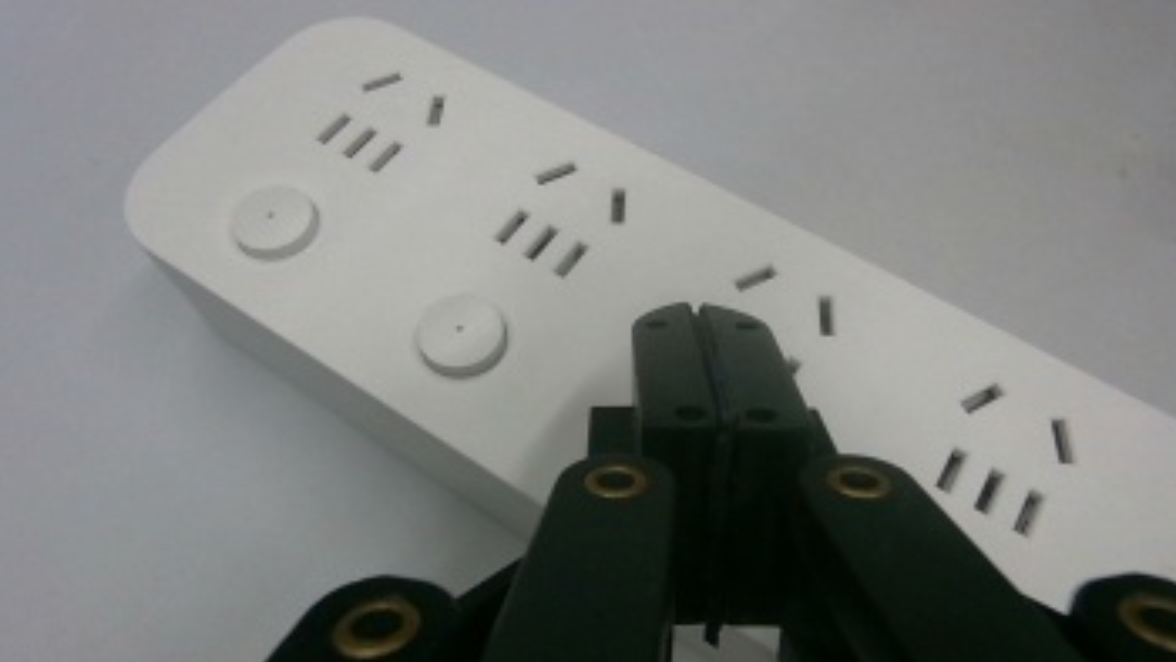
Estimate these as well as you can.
Please work out how wide the round button at (277, 213) is.
Answer: Around 1.3 cm
Give me the range from the camera to the power strip.
Answer: Around 13.0 cm
